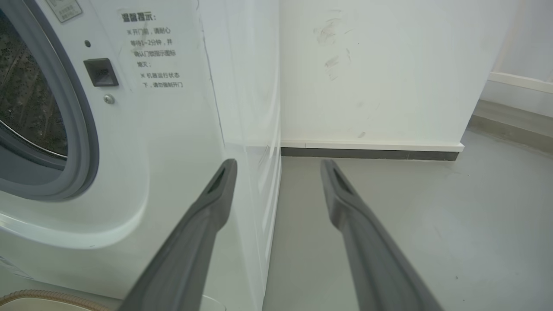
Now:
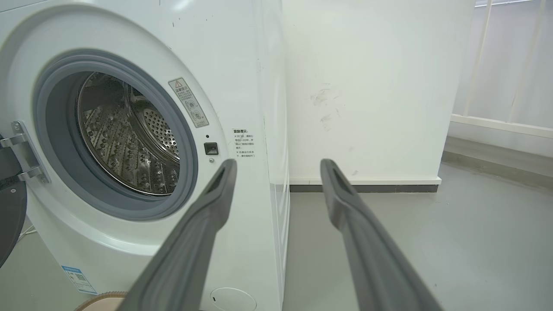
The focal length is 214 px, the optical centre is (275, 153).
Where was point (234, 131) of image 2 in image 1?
[124, 18]
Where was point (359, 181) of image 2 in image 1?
[366, 145]
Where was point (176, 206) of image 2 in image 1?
[80, 180]
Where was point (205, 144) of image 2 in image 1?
[88, 63]
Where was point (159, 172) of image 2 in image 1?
hidden
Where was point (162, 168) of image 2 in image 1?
hidden
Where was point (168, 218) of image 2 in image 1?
[79, 198]
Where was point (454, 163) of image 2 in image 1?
[475, 128]
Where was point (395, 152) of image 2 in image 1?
[416, 110]
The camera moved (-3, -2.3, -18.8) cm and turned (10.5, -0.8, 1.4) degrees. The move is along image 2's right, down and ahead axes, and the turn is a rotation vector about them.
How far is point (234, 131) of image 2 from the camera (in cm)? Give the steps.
Same point in image 1: (124, 18)
Lens distortion: small
Without the rotation = (124, 18) rotated by (-10.5, 0.8, -1.4) degrees = (139, 72)
Shift in x = 139 - 234 = -95 px
Pixels from centre = 139 - 275 = -136 px
Depth = (focal length * move right - pixels from centre * move ahead) / shift = (214 * (-3) - (-136) * (-18.8)) / (-95) = (-642 - 2556.8) / (-95) = -3198.8 / (-95) = 33.7 cm
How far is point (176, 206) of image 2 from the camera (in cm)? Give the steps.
Same point in image 1: (80, 180)
Lens distortion: too large to triangulate
Estimated depth: about 43.0 cm
